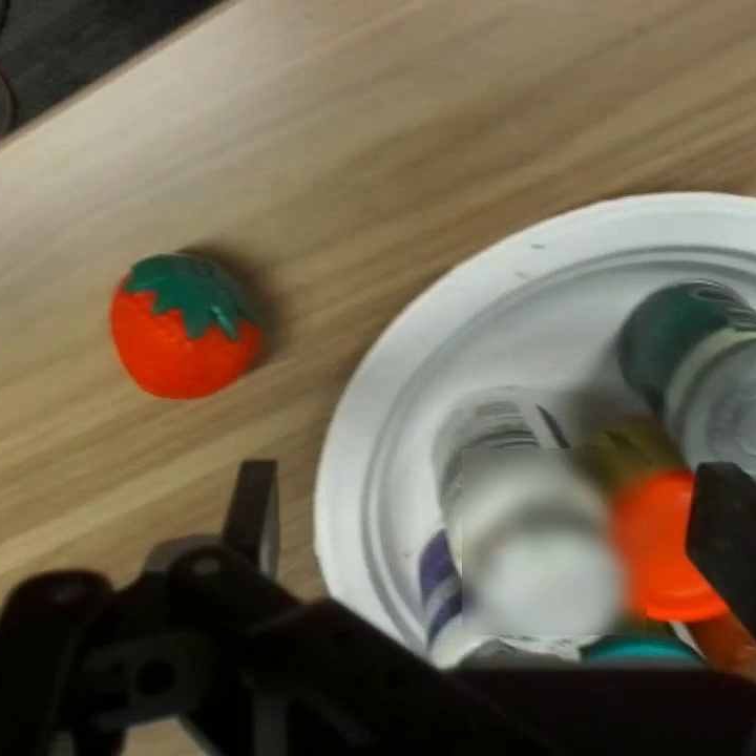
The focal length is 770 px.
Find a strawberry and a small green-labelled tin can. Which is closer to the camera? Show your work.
Strawberry: at (186, 332), depth ≈ 22.0 cm
Small green-labelled tin can: at (751, 395), depth ≈ 19.5 cm
Depths: 19.5 < 22.0
Answer: small green-labelled tin can
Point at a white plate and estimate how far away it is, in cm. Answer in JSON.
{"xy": [512, 323], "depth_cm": 25.7}
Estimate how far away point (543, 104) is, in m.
0.235
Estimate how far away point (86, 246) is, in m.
0.253
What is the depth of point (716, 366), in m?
0.200
